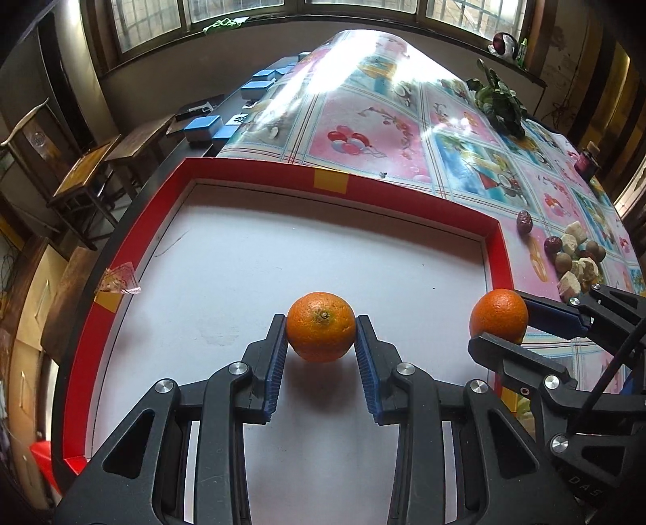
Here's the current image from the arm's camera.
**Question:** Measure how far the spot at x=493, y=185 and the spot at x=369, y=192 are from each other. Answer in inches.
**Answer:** 7.0

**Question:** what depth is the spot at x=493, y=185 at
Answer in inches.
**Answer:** 8.9

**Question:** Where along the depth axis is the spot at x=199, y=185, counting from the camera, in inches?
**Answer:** 7.6

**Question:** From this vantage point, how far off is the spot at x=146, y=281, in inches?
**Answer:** 5.8

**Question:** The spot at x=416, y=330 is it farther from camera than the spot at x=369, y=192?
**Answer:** no

